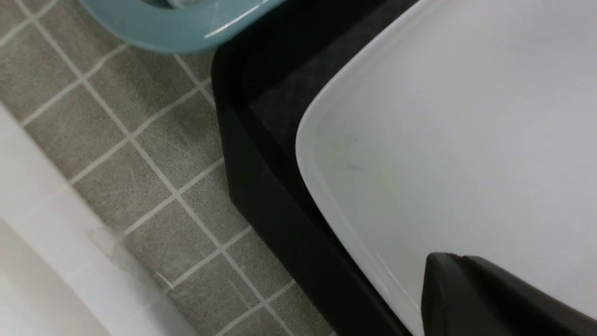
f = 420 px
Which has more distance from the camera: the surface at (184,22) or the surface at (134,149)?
surface at (134,149)

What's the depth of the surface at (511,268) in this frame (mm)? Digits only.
247

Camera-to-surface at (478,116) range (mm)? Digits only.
238

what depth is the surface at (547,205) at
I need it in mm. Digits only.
248

